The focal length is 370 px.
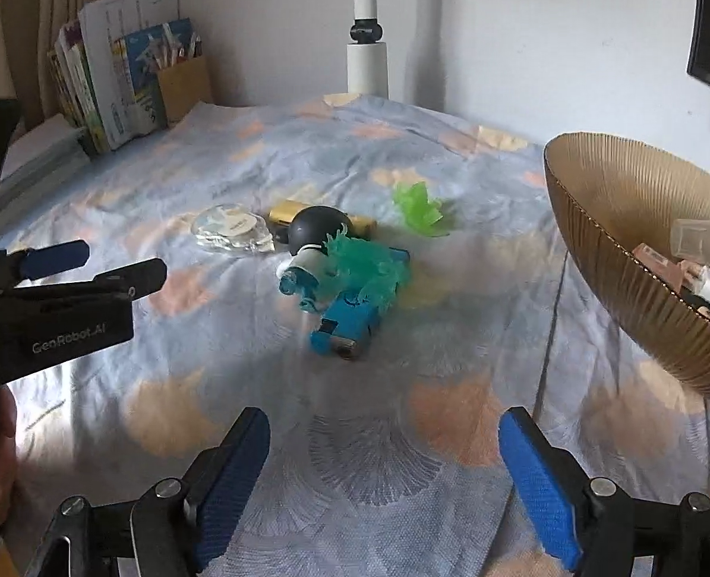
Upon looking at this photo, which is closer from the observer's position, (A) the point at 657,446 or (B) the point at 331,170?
(A) the point at 657,446

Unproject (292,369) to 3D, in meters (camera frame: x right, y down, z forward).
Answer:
(-0.030, 0.038, 0.170)

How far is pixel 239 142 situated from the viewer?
419 millimetres

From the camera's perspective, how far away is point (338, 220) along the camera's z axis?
0.687 feet

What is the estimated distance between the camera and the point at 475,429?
0.139 meters

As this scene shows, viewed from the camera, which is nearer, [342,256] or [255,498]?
[255,498]

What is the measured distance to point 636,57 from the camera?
0.246 metres

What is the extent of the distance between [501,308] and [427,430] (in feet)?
0.278

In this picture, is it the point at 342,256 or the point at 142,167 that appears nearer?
the point at 342,256

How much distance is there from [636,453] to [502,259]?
5.66 inches

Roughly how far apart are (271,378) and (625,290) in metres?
0.162

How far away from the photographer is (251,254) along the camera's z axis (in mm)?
242

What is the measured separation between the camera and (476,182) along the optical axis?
0.304 metres

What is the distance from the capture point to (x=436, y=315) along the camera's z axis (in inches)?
7.44

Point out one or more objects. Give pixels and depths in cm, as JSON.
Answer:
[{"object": "correction-tape dispenser", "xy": [232, 228], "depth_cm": 24.1}, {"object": "black-headed figurine", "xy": [312, 246], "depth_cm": 20.2}, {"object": "blue toy block", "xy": [354, 320], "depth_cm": 17.4}]

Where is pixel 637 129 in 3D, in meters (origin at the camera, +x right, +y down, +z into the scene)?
(0.312, -0.190, 0.294)

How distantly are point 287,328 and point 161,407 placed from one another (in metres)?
0.078

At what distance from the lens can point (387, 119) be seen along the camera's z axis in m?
0.371
